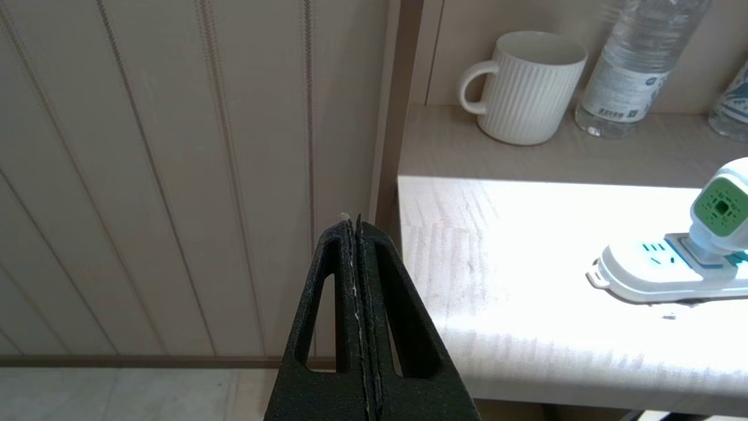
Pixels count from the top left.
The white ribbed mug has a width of 10.6 cm.
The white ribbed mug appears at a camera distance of 44.0 cm.
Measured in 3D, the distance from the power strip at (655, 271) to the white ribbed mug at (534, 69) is 22.4 cm.
